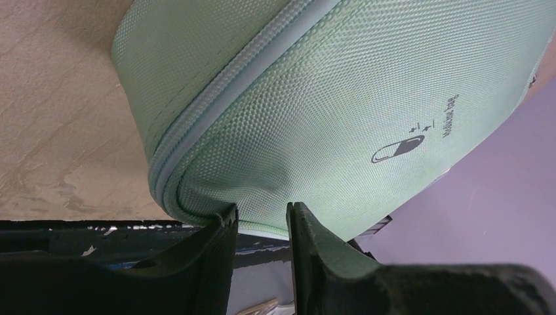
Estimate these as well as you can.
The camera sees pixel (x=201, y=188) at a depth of 0.117 meters.
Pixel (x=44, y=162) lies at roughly 0.166 meters from the camera.
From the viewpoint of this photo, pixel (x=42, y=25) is 0.120 meters away.
